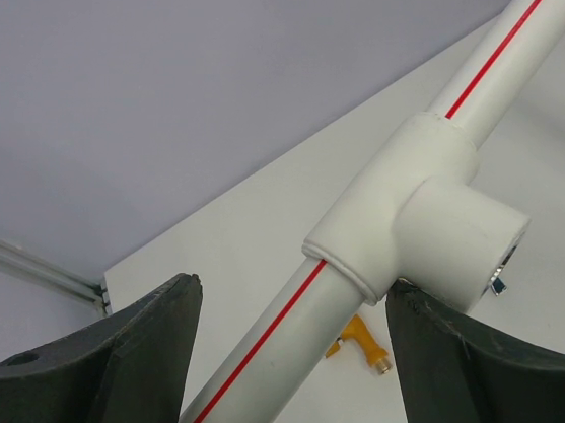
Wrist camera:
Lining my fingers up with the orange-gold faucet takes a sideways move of 7 cm to the right.
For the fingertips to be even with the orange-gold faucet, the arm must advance 14 cm.
